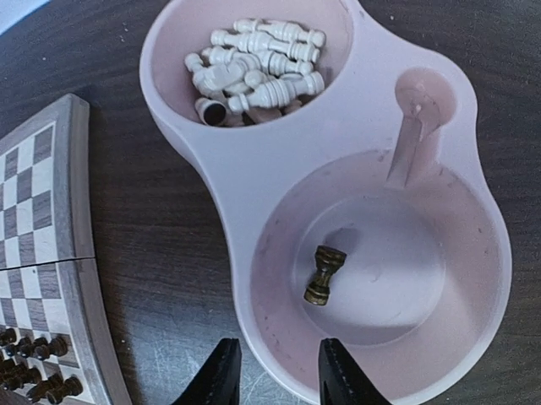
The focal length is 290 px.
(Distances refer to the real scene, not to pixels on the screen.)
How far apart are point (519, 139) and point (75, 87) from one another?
15.53 inches

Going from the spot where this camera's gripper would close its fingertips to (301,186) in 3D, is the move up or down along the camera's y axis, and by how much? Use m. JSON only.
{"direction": "up", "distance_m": 0.061}

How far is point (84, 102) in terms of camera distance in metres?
0.209

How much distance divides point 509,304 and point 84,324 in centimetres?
30.6

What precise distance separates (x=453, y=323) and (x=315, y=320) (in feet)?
0.261

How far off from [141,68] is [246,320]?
155 millimetres

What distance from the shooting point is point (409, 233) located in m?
0.153

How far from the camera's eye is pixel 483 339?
0.339ft

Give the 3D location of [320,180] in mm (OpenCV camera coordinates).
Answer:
(22, -9, 135)

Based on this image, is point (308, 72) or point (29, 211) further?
point (29, 211)

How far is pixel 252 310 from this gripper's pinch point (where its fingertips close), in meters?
0.034

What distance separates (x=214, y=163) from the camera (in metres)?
0.134

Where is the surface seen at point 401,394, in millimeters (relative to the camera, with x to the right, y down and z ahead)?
(63, 96, 109)

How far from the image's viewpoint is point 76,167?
193 mm

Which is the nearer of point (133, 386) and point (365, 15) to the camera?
point (365, 15)

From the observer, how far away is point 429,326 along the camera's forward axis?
0.451ft

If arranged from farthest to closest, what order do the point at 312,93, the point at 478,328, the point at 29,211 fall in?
the point at 29,211 > the point at 312,93 > the point at 478,328

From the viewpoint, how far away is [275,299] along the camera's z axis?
140 mm

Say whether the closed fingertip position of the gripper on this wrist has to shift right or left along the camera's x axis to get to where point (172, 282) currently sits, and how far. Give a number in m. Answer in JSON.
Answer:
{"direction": "left", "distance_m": 0.072}

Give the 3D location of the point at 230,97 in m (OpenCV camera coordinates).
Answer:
(-0.028, -0.065, 0.172)

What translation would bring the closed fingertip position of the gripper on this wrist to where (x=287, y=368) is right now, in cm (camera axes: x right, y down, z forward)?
(0.5, 2.5, 2.8)

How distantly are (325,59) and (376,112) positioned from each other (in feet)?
0.228

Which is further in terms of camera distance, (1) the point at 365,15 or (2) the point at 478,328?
(1) the point at 365,15

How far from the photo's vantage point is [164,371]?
178 mm

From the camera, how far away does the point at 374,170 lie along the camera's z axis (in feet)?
0.451

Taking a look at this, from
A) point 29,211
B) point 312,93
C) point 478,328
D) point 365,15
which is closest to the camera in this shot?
point 478,328

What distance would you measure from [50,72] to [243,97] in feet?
0.900
